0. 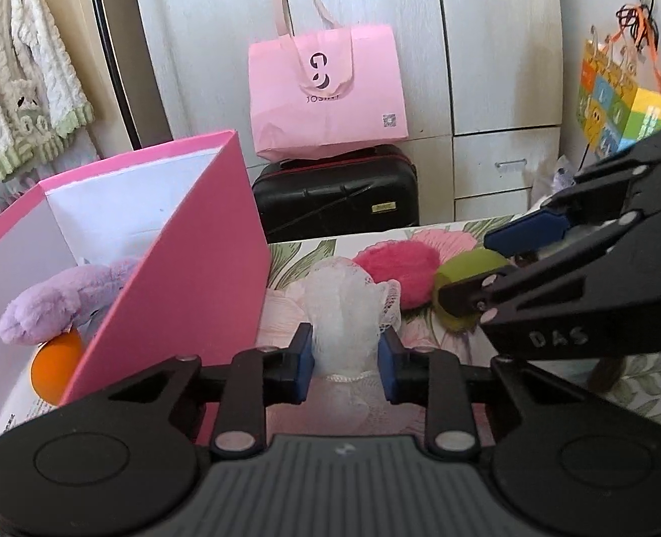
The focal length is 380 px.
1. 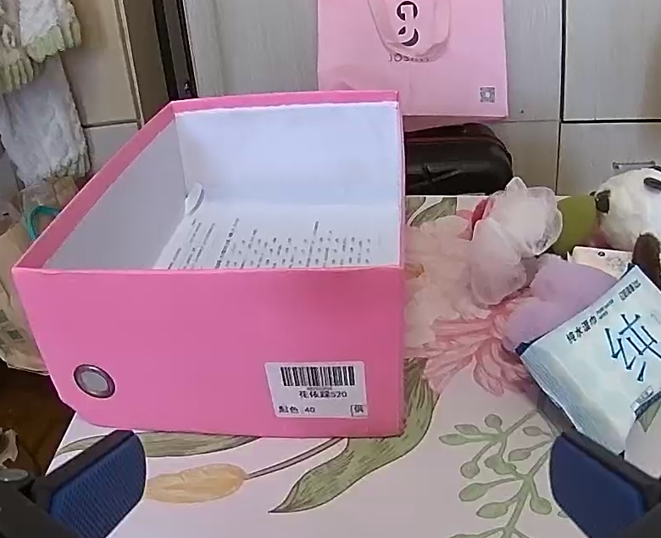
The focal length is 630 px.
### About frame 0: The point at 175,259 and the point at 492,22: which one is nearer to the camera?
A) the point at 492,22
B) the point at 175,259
B

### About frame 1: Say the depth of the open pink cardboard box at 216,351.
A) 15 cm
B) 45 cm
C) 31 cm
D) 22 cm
C

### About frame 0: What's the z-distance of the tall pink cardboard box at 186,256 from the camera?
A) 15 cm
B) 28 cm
A

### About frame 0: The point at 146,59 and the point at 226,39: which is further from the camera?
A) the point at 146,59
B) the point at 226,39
A

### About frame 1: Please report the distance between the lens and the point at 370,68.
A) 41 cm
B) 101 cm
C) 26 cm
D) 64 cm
B

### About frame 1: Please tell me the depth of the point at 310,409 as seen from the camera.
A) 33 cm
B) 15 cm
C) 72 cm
A

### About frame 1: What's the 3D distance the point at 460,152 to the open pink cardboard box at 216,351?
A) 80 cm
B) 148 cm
A

